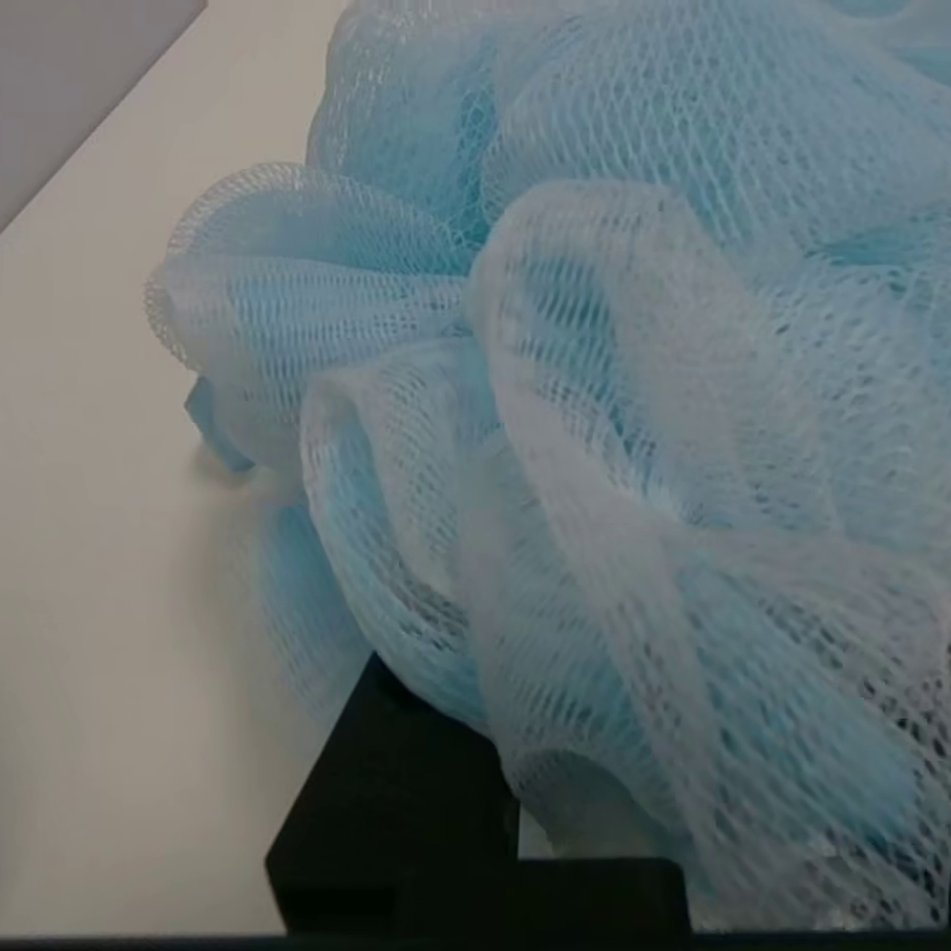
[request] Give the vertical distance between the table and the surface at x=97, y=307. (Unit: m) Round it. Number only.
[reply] 0.00
